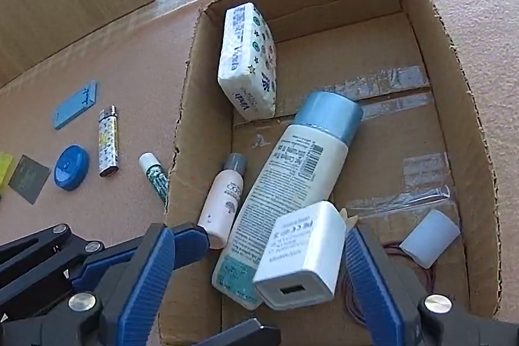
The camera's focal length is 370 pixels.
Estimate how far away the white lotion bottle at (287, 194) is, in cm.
23.0
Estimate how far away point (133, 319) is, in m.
0.073
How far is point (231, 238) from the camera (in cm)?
21.7
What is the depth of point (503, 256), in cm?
17.0
